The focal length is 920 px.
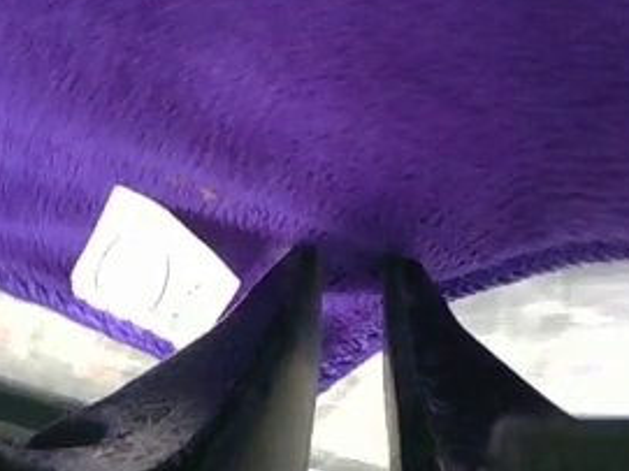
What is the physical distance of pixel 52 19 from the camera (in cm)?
11.3

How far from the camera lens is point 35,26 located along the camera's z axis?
4.52 inches

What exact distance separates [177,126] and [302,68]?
24 mm

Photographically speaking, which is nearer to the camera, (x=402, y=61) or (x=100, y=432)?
(x=100, y=432)

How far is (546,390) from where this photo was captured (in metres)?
0.20

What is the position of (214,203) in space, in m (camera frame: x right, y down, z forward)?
(-0.015, -0.005, 0.141)

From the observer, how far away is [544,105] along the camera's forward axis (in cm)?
10.5

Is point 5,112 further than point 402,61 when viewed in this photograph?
Yes

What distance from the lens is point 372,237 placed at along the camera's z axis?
138 millimetres

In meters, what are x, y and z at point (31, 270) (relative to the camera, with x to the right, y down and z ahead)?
(-0.051, 0.006, 0.170)

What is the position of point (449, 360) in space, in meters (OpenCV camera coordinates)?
(0.014, 0.013, 0.095)

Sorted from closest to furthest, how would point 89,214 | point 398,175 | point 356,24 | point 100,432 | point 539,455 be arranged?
point 539,455, point 100,432, point 356,24, point 398,175, point 89,214

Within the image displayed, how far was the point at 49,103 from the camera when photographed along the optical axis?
128 millimetres

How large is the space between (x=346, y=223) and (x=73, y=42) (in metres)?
0.05

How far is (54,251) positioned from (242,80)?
0.212ft

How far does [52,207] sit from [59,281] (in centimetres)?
2.3

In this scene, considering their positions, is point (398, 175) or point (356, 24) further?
point (398, 175)

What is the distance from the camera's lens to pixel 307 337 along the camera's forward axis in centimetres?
12.9

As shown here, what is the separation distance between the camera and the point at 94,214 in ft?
0.50

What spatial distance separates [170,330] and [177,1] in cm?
8.2

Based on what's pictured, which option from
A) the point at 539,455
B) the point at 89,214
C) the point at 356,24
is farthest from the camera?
the point at 89,214

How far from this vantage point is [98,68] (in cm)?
11.9

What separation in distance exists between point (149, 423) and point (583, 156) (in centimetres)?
6.2
